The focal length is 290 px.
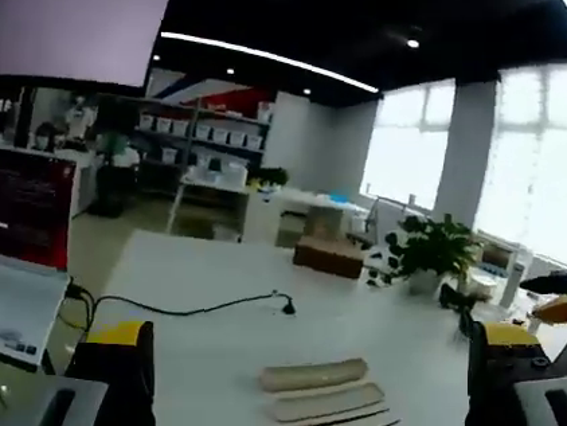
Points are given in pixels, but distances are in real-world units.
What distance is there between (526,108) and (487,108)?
527mm

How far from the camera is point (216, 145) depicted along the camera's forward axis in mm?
5449

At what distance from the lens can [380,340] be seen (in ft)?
2.35

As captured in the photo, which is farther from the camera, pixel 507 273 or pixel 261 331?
pixel 507 273

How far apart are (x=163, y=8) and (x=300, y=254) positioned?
3.403ft

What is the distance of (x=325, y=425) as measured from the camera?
404 mm

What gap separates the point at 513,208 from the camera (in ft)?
6.96

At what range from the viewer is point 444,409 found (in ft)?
1.42

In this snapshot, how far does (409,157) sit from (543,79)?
228.7 cm

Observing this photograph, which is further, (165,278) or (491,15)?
(491,15)

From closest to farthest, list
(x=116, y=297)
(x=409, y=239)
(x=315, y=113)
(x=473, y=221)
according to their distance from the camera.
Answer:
(x=116, y=297) < (x=409, y=239) < (x=473, y=221) < (x=315, y=113)

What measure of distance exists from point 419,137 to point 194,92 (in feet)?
15.14

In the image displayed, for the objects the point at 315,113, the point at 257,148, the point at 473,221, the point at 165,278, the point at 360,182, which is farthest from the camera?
the point at 315,113

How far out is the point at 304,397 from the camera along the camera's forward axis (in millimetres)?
474

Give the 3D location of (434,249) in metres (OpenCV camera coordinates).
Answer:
(0.613, 0.157, 1.042)

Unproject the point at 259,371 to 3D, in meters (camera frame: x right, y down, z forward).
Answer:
(-0.060, 0.334, 0.535)

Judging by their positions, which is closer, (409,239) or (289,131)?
(409,239)

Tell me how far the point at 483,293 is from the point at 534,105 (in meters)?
2.31

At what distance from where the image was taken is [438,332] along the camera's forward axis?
777mm

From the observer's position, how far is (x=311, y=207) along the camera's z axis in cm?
417.1

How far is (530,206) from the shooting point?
193.6cm

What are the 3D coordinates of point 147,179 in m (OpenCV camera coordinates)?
(-2.752, -0.624, 5.212)

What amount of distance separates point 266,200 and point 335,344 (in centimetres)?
258.8
